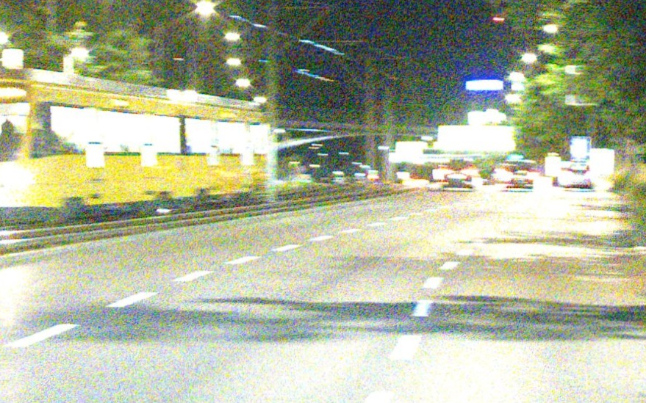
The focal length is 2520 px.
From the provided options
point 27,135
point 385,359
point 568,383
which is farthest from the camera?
point 27,135

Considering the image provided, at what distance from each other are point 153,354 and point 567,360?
3.46 meters

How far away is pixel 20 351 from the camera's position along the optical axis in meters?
20.3

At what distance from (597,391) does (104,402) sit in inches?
154

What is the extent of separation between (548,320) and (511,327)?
129 cm

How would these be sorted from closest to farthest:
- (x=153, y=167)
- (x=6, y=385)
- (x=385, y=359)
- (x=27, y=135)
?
1. (x=6, y=385)
2. (x=385, y=359)
3. (x=27, y=135)
4. (x=153, y=167)

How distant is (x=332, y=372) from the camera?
62.9 feet

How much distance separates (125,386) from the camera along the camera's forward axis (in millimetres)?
17678

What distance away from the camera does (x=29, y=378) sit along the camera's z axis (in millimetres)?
18049

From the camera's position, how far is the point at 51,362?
19602 mm

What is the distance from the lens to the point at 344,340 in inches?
904

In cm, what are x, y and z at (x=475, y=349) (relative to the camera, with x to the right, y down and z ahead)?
(133, 129, 2205)

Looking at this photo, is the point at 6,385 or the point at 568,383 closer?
the point at 6,385

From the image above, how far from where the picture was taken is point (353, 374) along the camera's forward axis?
1922cm

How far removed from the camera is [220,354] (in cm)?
2092

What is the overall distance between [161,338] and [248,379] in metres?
3.91

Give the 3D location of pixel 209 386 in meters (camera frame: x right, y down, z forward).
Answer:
(-0.80, 1.30, 17.78)

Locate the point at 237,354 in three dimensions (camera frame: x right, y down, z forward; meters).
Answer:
(-0.71, 1.27, 20.95)

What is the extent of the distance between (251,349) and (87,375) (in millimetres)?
3119

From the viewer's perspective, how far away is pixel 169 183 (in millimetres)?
71564

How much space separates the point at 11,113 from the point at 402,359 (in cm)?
3996

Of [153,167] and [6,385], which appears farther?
[153,167]

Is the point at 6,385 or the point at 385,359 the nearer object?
the point at 6,385
